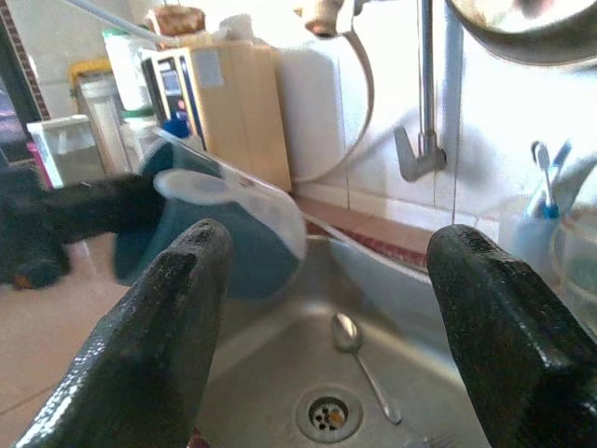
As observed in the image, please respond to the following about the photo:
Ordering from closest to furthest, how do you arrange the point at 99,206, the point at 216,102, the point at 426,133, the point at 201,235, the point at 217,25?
the point at 201,235 → the point at 99,206 → the point at 426,133 → the point at 216,102 → the point at 217,25

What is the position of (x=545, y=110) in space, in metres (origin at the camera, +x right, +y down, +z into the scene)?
(0.252, -0.112, 0.385)

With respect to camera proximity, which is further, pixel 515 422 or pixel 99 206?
pixel 99 206

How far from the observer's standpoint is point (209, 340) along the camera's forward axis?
8.1 centimetres

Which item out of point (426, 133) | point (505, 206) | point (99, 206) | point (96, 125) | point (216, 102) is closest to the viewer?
point (99, 206)

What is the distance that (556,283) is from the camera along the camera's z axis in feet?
1.226

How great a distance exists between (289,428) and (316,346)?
0.137 meters

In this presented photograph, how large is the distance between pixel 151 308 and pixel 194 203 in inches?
5.25

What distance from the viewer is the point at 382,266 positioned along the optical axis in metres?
0.497

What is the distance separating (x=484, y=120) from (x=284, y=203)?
1.033 ft

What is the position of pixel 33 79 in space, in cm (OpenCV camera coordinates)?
(-67.4, -35.2, 93.8)

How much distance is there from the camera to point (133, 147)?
0.812 metres

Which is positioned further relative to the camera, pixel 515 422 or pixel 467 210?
pixel 467 210

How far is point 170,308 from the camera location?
63mm

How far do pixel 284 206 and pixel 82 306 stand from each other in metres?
0.384

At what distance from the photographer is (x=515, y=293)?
0.066 meters

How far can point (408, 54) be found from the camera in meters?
0.474

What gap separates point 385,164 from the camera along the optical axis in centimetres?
55.8

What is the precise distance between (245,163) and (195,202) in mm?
433

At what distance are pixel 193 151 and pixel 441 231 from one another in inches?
6.42

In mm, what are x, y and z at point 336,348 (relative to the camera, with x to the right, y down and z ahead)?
(54, 195, 566)

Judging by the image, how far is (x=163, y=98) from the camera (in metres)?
0.636

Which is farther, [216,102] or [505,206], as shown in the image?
[216,102]
